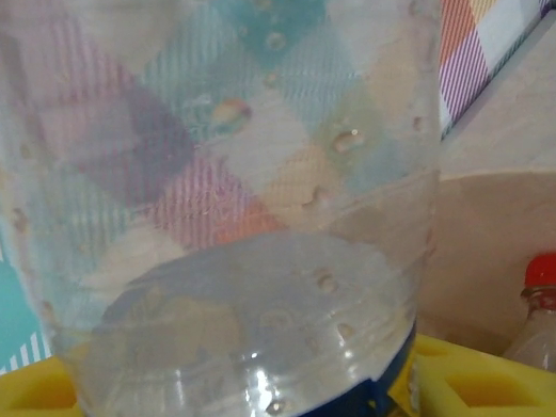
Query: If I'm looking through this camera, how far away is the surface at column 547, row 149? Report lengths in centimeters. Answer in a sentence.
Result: I'd estimate 47.6 centimetres.
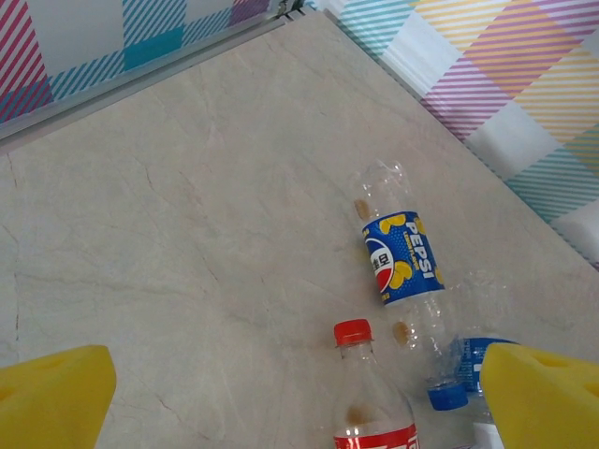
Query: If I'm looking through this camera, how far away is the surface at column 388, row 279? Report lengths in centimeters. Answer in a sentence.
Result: I'd estimate 32.9 centimetres.
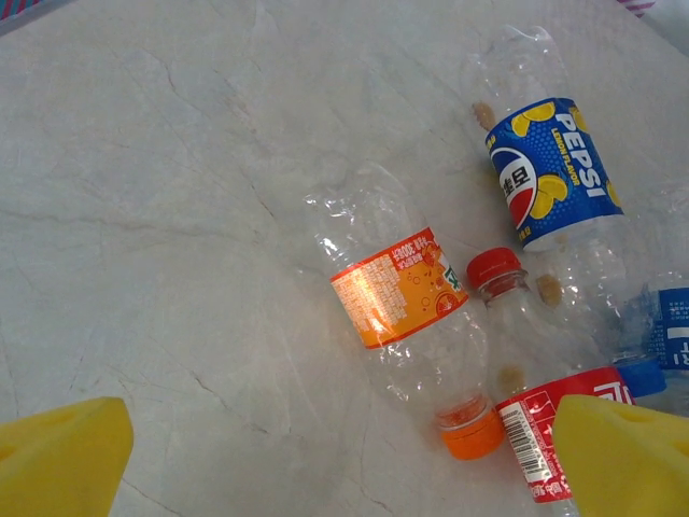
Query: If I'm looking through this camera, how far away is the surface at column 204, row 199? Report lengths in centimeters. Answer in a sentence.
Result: I'd estimate 24.4 centimetres.
